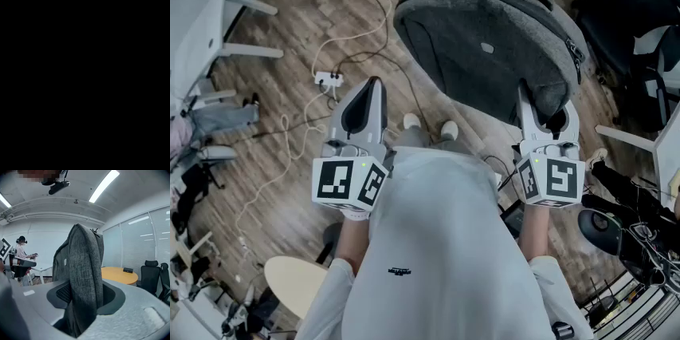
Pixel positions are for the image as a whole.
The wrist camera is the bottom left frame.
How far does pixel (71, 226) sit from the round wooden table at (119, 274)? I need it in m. I'd say 2.545 m.
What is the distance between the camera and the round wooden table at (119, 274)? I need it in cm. About 93.6 cm.
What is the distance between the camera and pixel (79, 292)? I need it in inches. Approximately 3.1 in.
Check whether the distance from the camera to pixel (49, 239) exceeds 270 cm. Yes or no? No.
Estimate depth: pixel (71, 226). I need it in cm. Estimated at 211.2 cm.
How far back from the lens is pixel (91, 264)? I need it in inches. Its depth is about 3.3 in.
